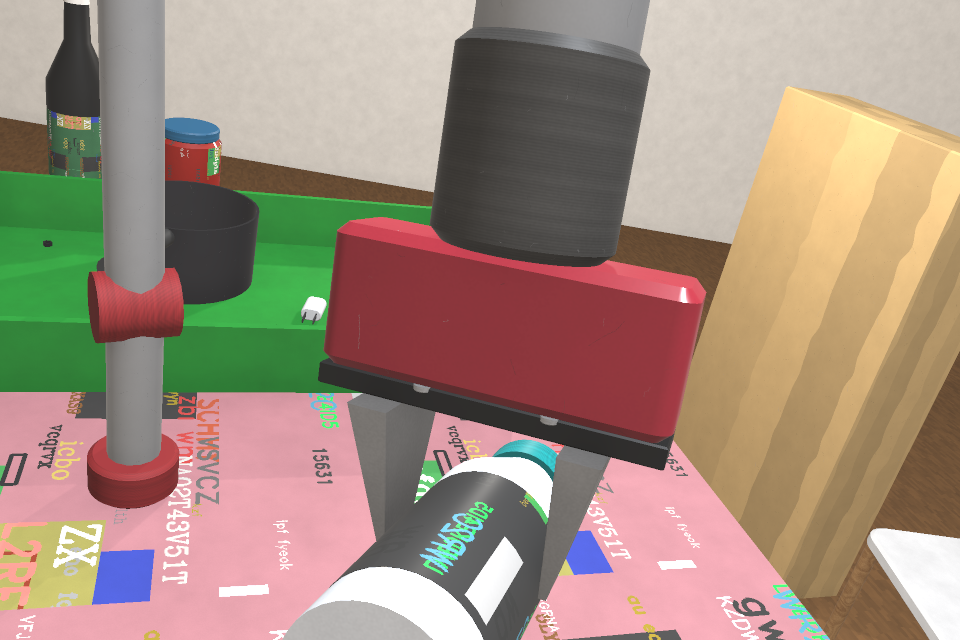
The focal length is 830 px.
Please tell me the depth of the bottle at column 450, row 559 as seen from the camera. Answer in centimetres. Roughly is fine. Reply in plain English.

Along the camera's viewing axis, the bottle at column 450, row 559 is 19 centimetres out.

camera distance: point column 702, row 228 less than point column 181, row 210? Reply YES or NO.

NO

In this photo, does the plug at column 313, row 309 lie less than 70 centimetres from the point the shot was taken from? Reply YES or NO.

NO

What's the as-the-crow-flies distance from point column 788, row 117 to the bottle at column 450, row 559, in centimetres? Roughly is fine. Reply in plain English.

Measured point to point, point column 788, row 117 and the bottle at column 450, row 559 are 216 centimetres apart.

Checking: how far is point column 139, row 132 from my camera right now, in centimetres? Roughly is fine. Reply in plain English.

Relative to the camera, point column 139, row 132 sits at a depth of 55 centimetres.

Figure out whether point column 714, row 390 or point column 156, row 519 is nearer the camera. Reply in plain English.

Looking at point column 156, row 519 and point column 714, row 390, the camera sits closer to point column 156, row 519.

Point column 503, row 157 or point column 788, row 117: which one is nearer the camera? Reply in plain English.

Measured from the camera, the closer of point column 503, row 157 and point column 788, row 117 is point column 503, row 157.

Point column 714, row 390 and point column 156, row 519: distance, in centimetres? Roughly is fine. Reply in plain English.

Point column 714, row 390 and point column 156, row 519 sit about 194 centimetres from each other.

